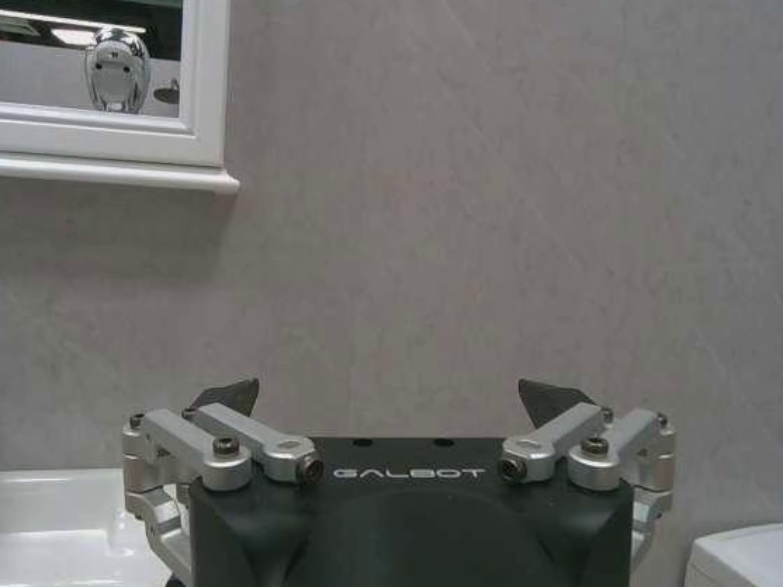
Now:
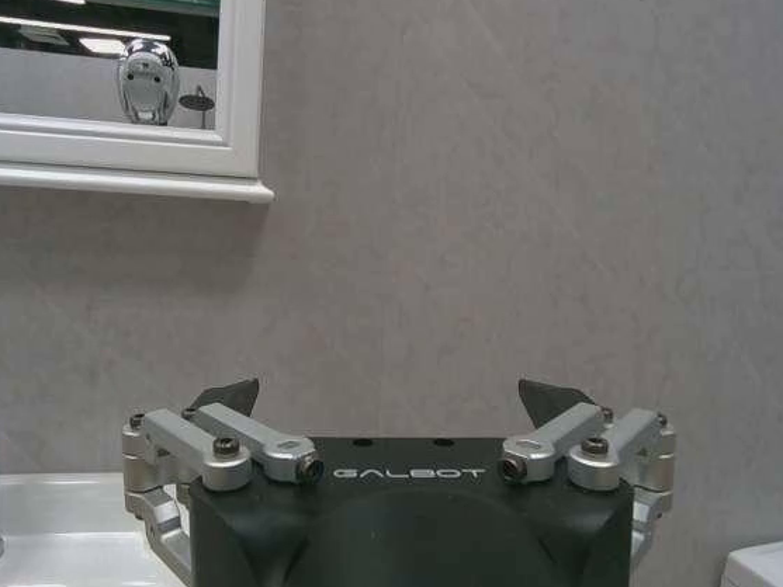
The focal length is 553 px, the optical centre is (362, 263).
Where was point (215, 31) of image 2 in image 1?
[180, 19]
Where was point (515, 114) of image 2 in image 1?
[485, 106]
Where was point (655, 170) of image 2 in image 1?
[624, 163]
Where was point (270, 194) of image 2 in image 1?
[236, 183]
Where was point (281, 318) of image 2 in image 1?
[250, 310]
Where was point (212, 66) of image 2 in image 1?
[179, 55]
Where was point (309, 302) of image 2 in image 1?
[278, 294]
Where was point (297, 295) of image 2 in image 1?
[266, 287]
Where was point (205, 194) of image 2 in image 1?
[169, 183]
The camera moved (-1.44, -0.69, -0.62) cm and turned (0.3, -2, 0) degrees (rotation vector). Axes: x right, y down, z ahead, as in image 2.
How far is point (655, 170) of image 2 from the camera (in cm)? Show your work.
Match in image 1: (624, 163)
Lens distortion: small
Without the rotation = (624, 163) rotated by (-0.3, 2, 0) degrees = (648, 164)
Disparity in x = 648 - 655 = -7 px, too small to triangulate
Depth by eye ≈ 83.7 cm
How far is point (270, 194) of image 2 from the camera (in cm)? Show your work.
Match in image 1: (236, 183)
Lens distortion: small
Without the rotation = (236, 183) rotated by (-0.3, 2, 0) degrees = (256, 187)
Disparity in x = 256 - 270 = -14 px
Pixels from centre = 256 - 362 = -106 px
Depth = (focal length · move right - pixels from centre · move ahead) / disparity = (553 · (-1.44) - (-106) · (-0.62)) / (-14) = (-796.32 - 65.72) / (-14) = -862.04 / (-14) = 61.6 cm
